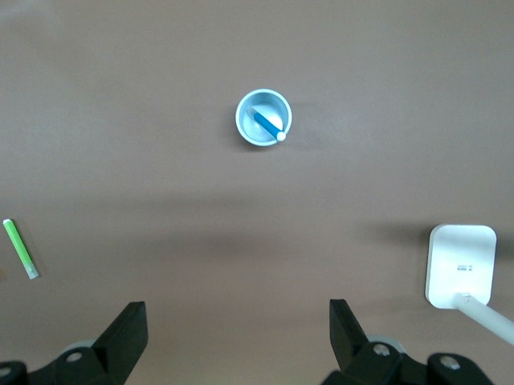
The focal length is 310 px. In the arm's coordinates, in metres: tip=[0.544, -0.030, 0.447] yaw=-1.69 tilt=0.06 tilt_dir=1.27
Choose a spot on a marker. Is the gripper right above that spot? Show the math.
Marker: at (269, 123)
Going straight down, the gripper lands at: (265, 200)
Offset right in the picture ≈ 0.012 m
Offset up in the picture ≈ 0.139 m
Picture right, in the arm's axes = (cos(yaw), sin(yaw)) = (cos(-1.69), sin(-1.69)) = (-0.119, -0.993)
Picture up, in the arm's axes = (-sin(yaw), cos(yaw)) = (0.993, -0.119)
Move = offset right · picture right + offset up · picture up = 0.012 · (-0.119, -0.993) + 0.139 · (0.993, -0.119) = (0.137, -0.028) m
New position = tip + move = (0.544, -0.030) + (0.137, -0.028) = (0.681, -0.058) m
Length of the move = √(0.137² + (-0.028)²) = 0.140 m
Lined up (within 0.02 m)? 0.140 ≥ 0.02, so no
